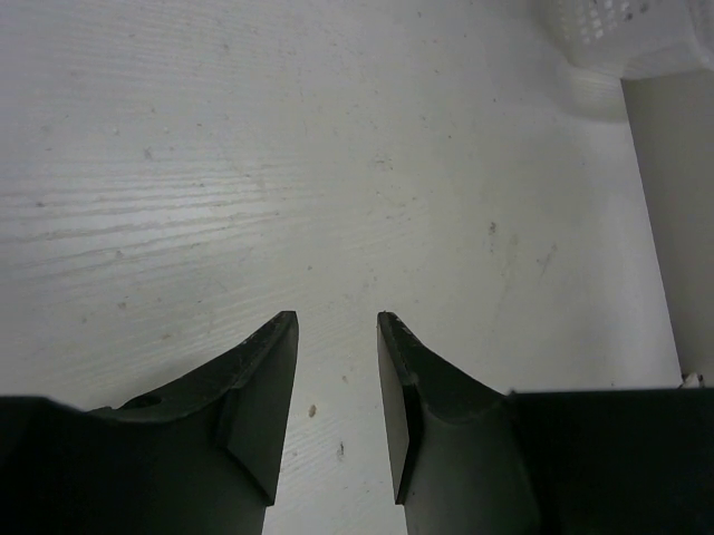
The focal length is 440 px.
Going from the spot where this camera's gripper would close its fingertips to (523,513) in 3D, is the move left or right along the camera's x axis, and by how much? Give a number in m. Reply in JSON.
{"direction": "right", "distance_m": 0.019}

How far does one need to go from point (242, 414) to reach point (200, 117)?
148 mm

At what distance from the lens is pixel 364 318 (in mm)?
236

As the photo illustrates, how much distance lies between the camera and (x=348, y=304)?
0.755 feet

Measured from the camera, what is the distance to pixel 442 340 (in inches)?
10.87

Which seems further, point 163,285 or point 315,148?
point 315,148

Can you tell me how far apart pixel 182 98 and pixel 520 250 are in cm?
27.2

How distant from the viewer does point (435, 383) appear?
83mm

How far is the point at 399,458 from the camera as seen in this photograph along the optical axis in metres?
0.09

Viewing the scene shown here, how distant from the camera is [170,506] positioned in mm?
58

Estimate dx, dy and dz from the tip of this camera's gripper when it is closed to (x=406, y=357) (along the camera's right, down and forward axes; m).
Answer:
(0.018, 0.002, -0.050)

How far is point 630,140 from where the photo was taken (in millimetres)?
557

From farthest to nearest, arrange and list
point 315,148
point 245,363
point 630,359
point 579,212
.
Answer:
1. point 630,359
2. point 579,212
3. point 315,148
4. point 245,363

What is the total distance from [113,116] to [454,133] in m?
0.22

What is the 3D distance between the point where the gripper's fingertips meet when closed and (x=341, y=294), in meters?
0.08

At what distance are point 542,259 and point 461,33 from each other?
0.633 feet

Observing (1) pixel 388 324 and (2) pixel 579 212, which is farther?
(2) pixel 579 212

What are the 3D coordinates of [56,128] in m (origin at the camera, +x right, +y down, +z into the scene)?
(-0.104, -0.052, 0.153)

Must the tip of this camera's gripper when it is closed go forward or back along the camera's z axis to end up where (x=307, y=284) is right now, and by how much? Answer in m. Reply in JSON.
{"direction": "forward", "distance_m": 0.065}

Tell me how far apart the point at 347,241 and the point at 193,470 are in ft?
0.60

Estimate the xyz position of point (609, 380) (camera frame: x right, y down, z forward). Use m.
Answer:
(0.263, 0.108, 0.435)

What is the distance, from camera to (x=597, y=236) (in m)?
0.45

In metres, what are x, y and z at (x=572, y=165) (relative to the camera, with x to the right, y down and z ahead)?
(0.225, -0.109, 0.433)

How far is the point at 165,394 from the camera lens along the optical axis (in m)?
0.08

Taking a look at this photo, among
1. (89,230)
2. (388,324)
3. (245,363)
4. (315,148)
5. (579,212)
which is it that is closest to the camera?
(245,363)

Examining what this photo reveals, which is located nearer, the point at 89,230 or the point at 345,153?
the point at 89,230

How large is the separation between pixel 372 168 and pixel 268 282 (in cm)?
9.6
